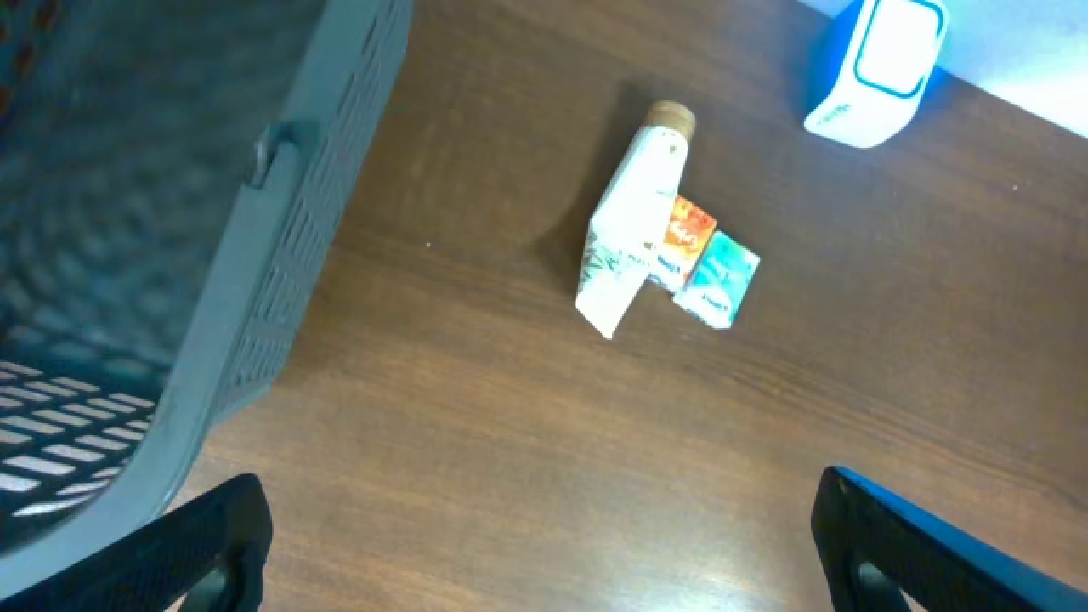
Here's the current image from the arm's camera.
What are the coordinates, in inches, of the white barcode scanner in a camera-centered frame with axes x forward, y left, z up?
20.1, -12.5, 10.0
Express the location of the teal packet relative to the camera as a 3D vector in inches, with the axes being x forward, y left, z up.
19.2, -5.7, 0.4
